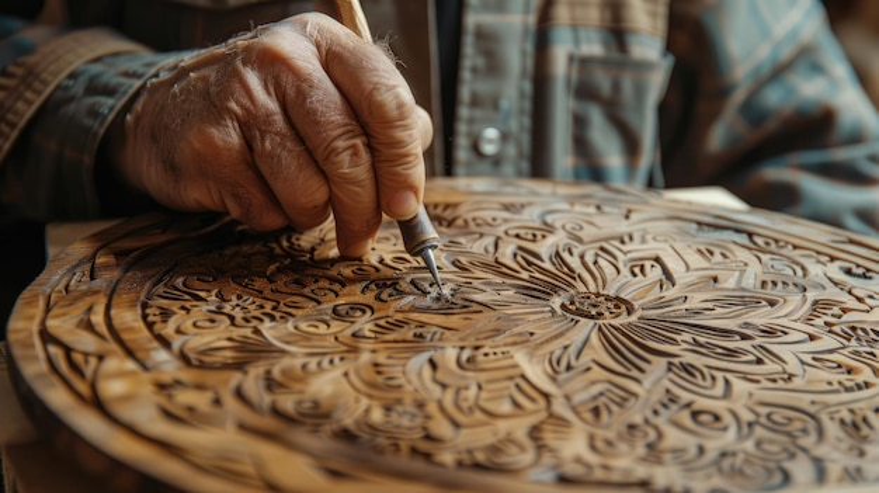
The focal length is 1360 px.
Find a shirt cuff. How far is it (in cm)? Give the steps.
Location: (82, 132)
Opposite edges: (38, 217), (124, 54)
Span in pixels = √((124 - 38)² + (217 - 54)²) = 184 px
Actual span ≈ 8.5 cm
Distance = focal length × actual span / span in pixels = 1360 × 8.5 / 184 = 62.8 cm
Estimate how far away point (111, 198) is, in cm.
63.8
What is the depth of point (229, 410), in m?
0.41
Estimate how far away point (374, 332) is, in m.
0.46
